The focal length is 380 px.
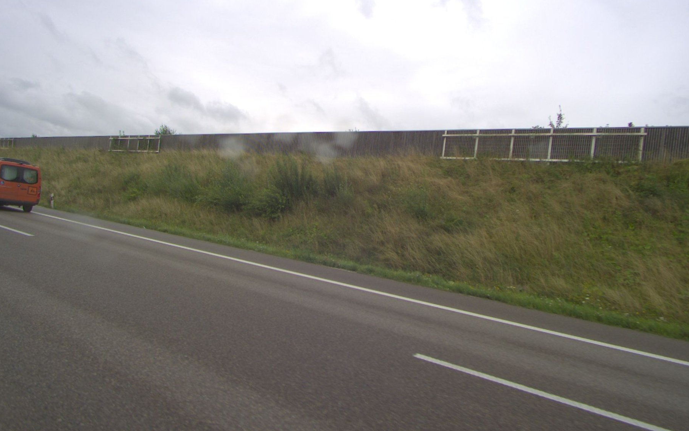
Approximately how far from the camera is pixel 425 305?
839cm

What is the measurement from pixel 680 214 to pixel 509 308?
10860mm

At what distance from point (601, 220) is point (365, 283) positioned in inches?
469

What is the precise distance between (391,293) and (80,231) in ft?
39.7

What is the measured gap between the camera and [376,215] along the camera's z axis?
19.4 meters

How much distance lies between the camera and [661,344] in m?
7.72

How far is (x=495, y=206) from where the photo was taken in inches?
736

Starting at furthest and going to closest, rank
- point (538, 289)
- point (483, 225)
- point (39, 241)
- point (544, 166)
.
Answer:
point (544, 166), point (483, 225), point (538, 289), point (39, 241)

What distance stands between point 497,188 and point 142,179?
26930mm

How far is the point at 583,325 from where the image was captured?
345 inches

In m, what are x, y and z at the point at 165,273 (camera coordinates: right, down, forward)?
(-3.86, 1.21, 8.02)

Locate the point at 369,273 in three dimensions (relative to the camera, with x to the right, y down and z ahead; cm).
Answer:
(92, 202, 1356)

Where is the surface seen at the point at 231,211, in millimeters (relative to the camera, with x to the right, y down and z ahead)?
(-7020, -210, 23244)

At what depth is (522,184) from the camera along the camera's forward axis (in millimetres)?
19073

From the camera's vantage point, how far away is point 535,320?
8.45m

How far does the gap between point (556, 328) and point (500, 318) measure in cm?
111

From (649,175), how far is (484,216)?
7.00 meters

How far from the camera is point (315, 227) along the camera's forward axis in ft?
65.8

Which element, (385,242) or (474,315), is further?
(385,242)

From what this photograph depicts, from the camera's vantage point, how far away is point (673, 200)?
16184mm

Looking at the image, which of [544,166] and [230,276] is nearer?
[230,276]

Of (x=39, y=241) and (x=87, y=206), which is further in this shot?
(x=87, y=206)

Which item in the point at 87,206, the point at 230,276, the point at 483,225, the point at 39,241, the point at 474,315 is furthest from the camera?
the point at 87,206
